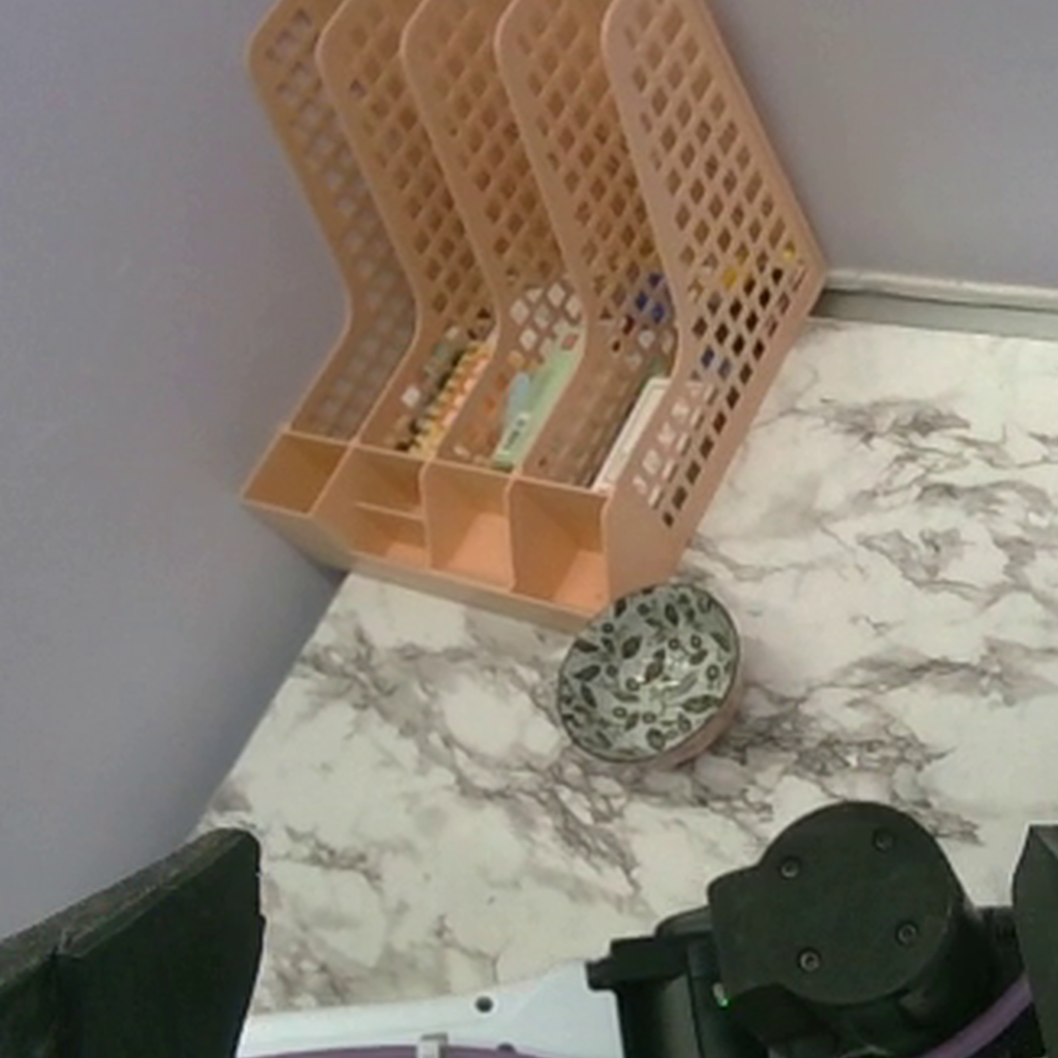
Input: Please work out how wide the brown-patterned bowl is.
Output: About 4.4 inches, judging by the image.
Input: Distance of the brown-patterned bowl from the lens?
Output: Roughly 31.5 inches from the viewpoint.
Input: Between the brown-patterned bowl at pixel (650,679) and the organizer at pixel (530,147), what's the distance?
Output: That's roughly 12.9 inches.
